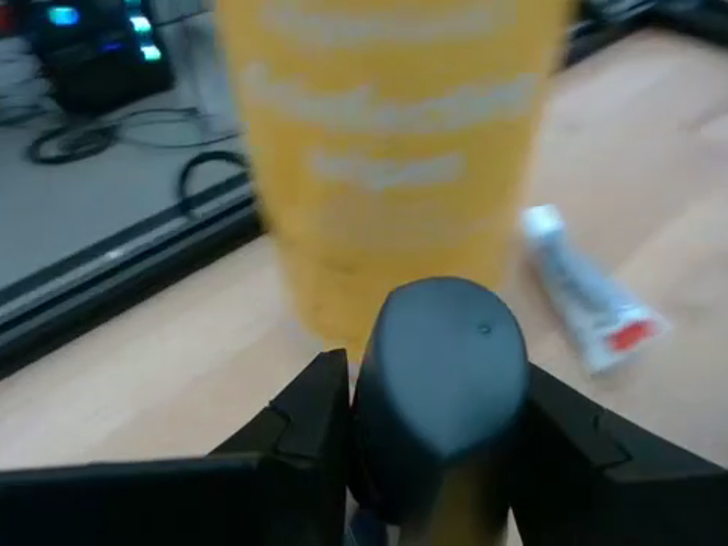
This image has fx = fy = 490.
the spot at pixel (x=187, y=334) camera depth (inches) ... 9.9
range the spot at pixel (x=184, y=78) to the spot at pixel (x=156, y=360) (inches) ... 93.9
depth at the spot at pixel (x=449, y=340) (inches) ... 3.0
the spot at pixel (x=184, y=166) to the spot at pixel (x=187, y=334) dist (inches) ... 65.4
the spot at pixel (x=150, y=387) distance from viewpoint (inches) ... 9.1
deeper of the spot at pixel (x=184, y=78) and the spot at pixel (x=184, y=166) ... spot at pixel (x=184, y=78)
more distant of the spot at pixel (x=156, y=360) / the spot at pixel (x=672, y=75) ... spot at pixel (x=672, y=75)
